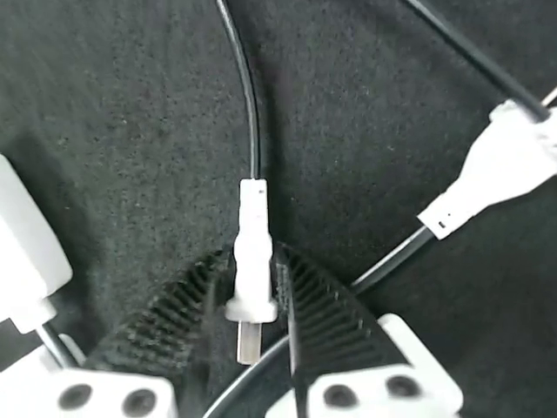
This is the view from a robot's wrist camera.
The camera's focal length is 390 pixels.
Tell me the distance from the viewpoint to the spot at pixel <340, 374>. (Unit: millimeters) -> 79mm
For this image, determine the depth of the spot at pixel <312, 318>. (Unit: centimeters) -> 9.8cm
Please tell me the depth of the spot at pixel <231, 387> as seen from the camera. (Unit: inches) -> 5.2in
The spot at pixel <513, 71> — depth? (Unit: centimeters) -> 10.6cm
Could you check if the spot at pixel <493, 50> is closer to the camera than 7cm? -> no
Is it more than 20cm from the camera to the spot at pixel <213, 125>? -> no
